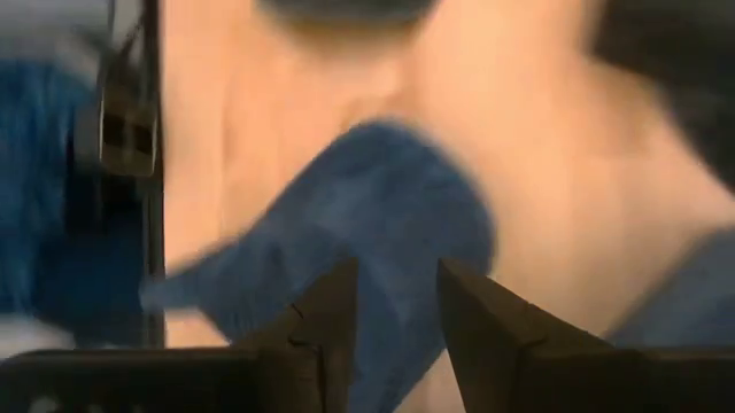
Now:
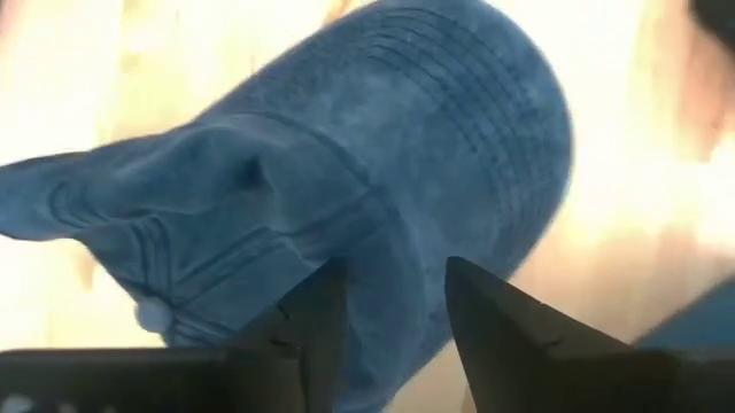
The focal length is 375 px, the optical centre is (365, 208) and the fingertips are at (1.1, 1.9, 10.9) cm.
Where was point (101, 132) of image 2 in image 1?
[218, 216]
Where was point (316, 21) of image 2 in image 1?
[329, 134]
